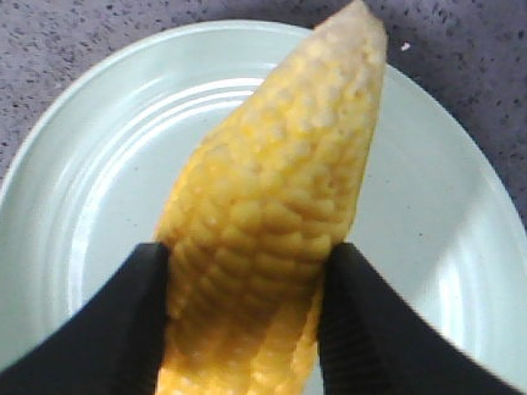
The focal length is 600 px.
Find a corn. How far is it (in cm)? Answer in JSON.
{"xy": [262, 201], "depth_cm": 10.2}
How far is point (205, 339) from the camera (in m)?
0.11
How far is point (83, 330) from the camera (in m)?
0.08
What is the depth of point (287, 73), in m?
0.11
